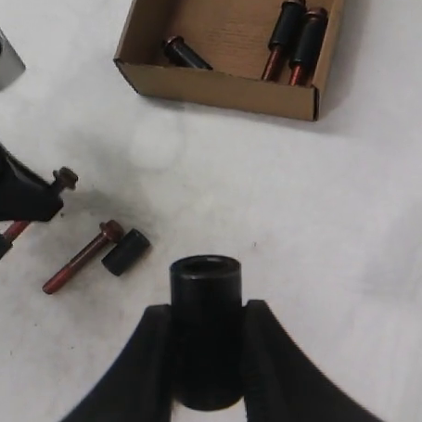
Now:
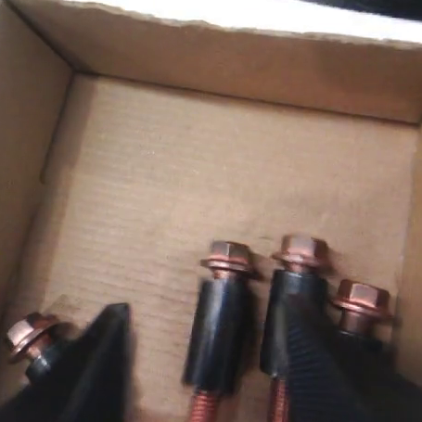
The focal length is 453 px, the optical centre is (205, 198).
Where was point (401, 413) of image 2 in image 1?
on the gripper
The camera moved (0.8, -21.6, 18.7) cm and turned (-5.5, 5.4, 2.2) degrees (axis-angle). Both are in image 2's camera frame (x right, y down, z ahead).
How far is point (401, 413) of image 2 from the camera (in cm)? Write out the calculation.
Match in image 1: it moves with the camera, so can't triangulate
Depth ≈ 6.7 cm
